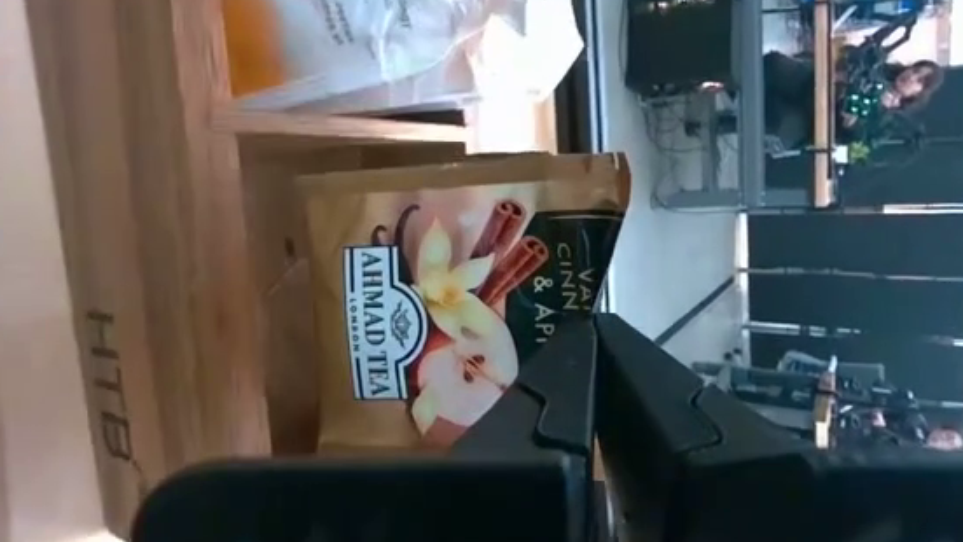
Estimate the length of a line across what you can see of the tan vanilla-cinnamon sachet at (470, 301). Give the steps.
Physical span ≈ 6.2 cm
Edges: (315, 314), (599, 291)
Span in the image = √((599 − 315)² + (314 − 291)²) = 285 px
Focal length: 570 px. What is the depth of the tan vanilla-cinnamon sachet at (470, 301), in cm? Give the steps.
Distance from the camera = focal length × physical span / span in the image = 570 × 6.2 / 285 = 12.4 cm
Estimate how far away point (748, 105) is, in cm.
245.7
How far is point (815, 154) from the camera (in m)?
2.485
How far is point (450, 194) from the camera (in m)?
0.116
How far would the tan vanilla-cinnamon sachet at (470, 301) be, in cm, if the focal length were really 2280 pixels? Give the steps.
Distance from the camera = focal length × physical span / span in the image = 2280 × 6.2 / 285 = 49.6 cm
